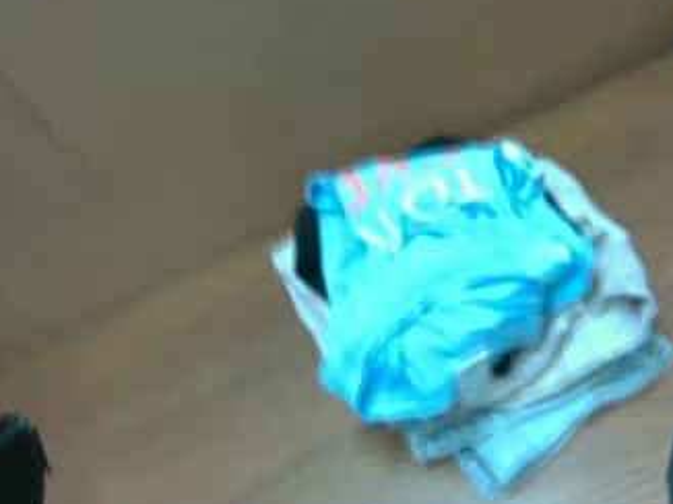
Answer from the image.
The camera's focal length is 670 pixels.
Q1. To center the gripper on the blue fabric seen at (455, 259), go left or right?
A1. Right

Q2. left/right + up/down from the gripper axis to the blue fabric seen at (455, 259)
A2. Right 7.1 cm / down 16.9 cm

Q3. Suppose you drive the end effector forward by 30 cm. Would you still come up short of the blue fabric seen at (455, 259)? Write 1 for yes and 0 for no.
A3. 1

